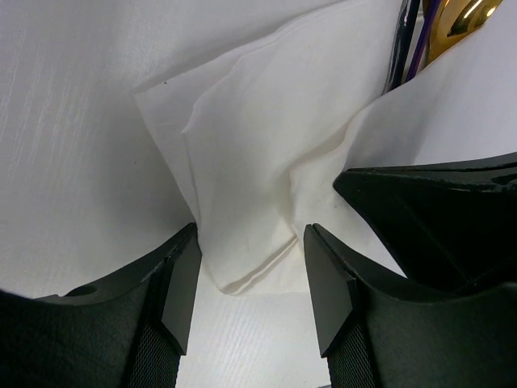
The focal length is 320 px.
For alignment with the spoon at pixel [465, 20], the direction of travel is right.
For the fingers to line up with the handle at pixel [408, 40], the hand should shift 8.3 cm right.
I need to move sideways to line up with the paper napkin at pixel [258, 145], and the move is 0.3 cm right.
